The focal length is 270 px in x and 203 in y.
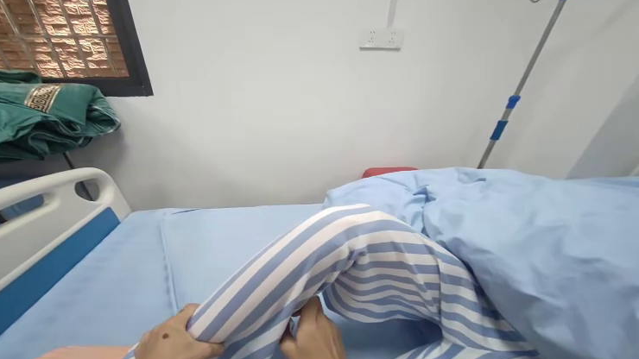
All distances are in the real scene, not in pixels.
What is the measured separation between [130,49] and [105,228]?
3.079ft

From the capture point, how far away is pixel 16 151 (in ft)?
2.661

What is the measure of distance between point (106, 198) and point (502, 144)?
1627 millimetres

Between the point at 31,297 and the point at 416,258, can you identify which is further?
the point at 31,297

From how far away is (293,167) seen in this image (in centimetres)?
122.0

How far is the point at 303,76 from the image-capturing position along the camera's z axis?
3.906ft

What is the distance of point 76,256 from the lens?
59.8 centimetres

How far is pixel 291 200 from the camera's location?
1306 millimetres

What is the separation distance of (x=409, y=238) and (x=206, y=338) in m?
0.305

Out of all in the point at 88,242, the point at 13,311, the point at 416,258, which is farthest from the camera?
the point at 88,242

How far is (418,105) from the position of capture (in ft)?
4.299

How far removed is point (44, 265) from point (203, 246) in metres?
0.340

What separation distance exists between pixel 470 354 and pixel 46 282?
0.823 m

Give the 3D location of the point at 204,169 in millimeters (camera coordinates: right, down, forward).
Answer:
(-544, -58, 1208)

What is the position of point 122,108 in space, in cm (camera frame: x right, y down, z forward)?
(-87.9, -41.5, 113.1)

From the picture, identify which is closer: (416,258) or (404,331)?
(416,258)

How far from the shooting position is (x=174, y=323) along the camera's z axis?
0.301 m

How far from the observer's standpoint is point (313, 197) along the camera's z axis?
4.343 ft

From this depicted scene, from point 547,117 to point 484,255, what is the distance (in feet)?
3.924

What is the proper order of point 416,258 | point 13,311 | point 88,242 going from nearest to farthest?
point 416,258 < point 13,311 < point 88,242

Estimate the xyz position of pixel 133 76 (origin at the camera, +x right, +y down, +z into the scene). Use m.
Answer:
(-0.799, -0.577, 1.109)

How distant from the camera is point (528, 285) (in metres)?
0.322
